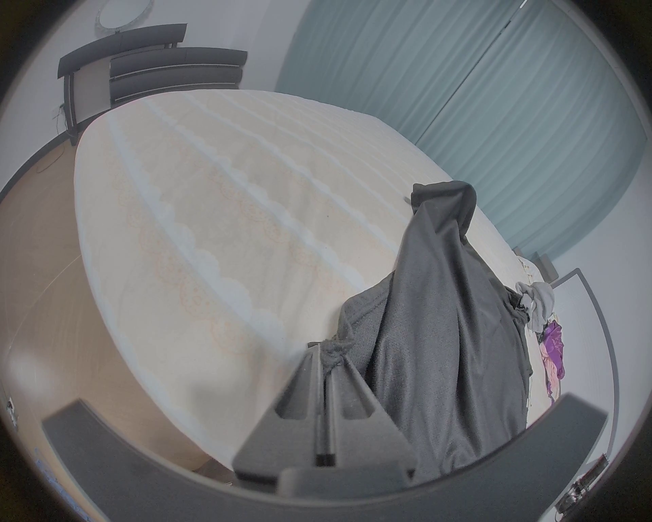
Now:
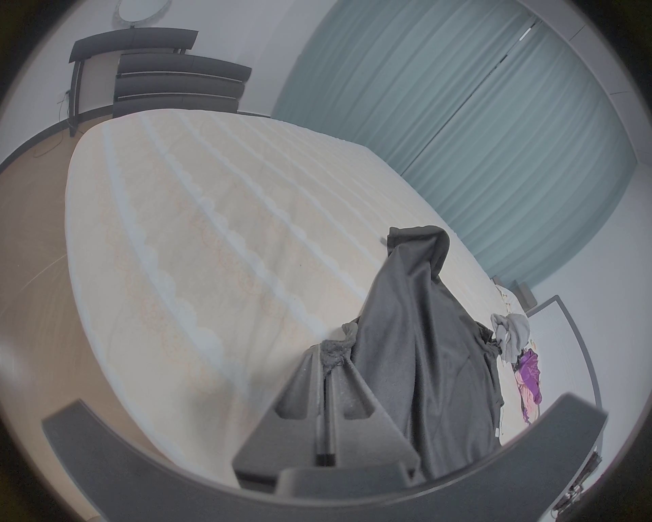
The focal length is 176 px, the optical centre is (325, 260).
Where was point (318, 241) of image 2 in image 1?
[342, 194]
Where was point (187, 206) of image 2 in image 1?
[204, 165]
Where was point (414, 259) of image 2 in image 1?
[440, 216]
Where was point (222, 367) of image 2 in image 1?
[250, 321]
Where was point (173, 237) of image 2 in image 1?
[190, 192]
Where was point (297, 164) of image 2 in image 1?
[310, 128]
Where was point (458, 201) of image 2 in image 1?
[475, 169]
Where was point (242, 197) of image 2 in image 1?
[260, 155]
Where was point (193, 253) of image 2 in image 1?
[213, 205]
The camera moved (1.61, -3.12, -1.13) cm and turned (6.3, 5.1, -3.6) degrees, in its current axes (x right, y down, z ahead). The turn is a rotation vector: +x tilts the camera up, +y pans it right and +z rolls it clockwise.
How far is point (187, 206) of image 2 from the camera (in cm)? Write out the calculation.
Same point in image 1: (204, 165)
Lens distortion: too large to triangulate
Depth ≈ 15.1 cm
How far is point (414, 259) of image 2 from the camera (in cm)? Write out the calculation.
Same point in image 1: (440, 216)
Lens distortion: too large to triangulate
Depth ≈ 28.9 cm
